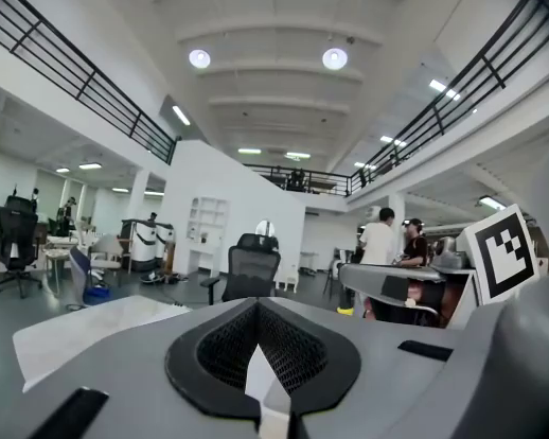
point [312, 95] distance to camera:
467 cm
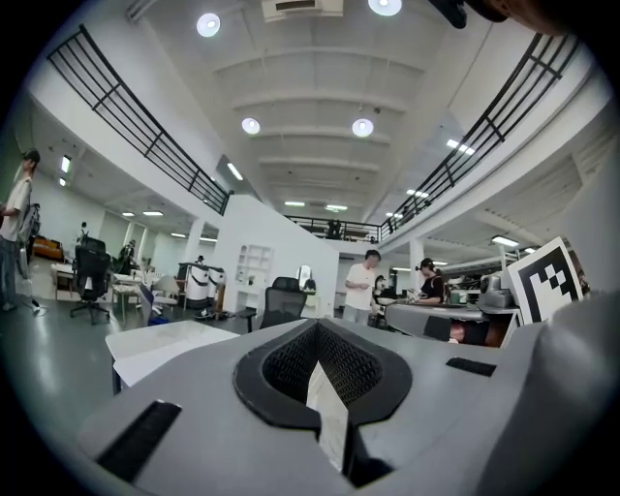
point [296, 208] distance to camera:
863 cm
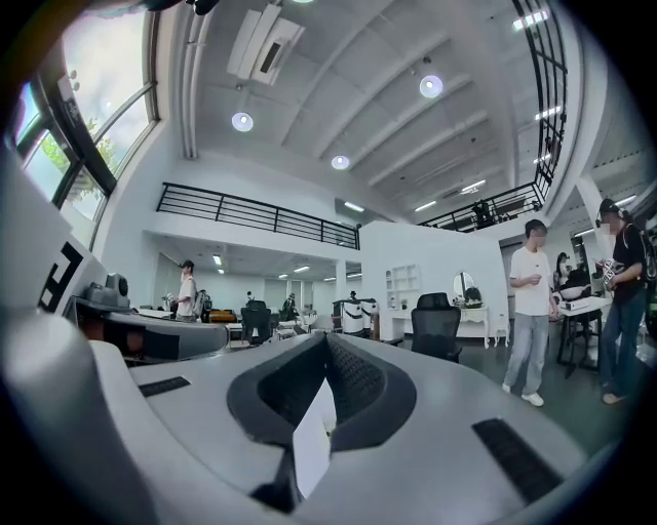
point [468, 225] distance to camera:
380 cm
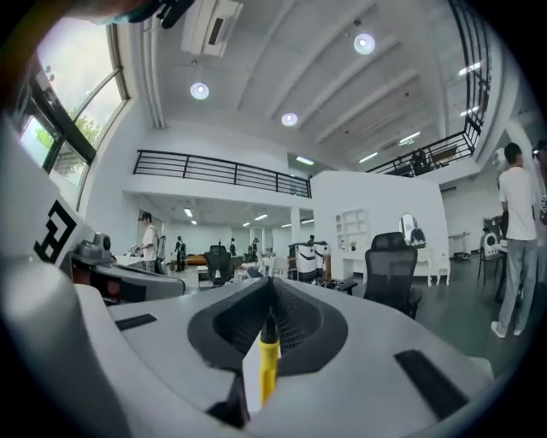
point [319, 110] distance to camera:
410 cm
